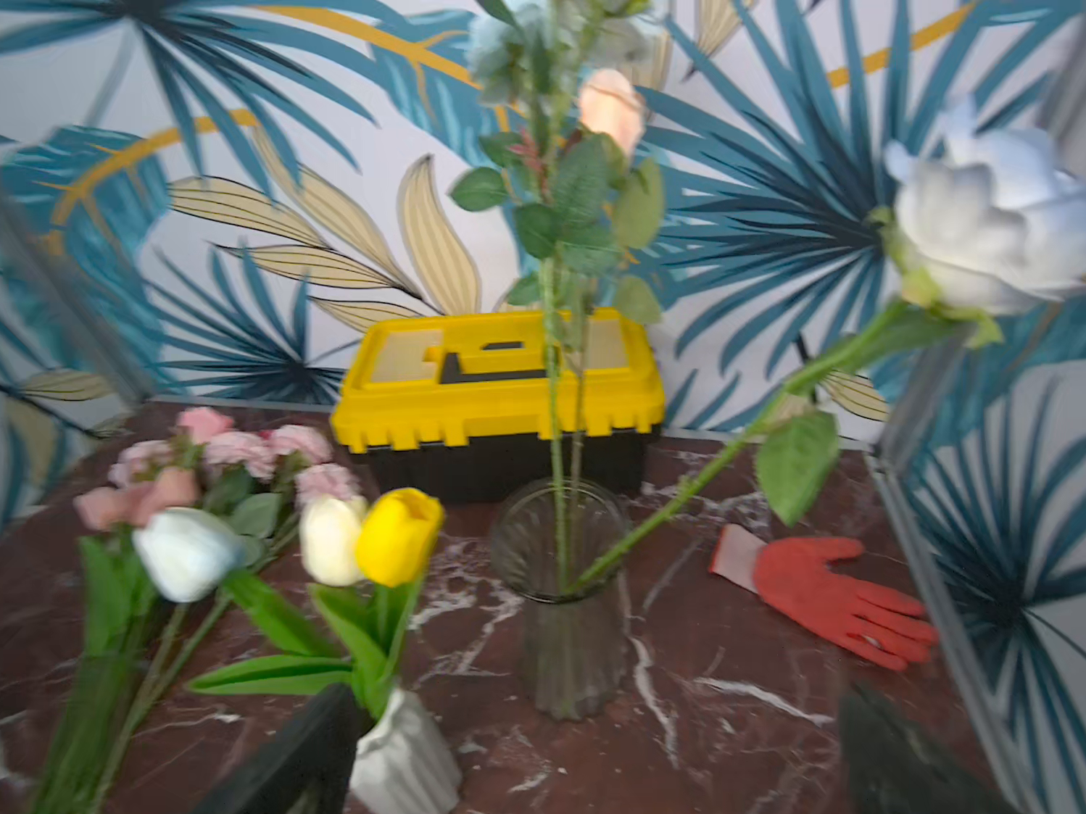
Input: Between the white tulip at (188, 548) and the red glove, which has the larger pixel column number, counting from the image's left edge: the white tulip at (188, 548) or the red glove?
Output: the red glove
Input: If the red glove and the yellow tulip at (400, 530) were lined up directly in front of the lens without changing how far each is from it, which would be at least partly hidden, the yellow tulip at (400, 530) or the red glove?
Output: the red glove
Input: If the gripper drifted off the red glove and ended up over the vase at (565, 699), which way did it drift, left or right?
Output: left
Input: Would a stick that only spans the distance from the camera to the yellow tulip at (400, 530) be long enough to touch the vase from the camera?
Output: no
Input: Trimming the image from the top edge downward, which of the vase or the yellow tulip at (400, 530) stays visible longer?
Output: the vase
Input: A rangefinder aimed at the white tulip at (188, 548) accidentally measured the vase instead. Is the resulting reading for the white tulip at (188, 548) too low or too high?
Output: too high
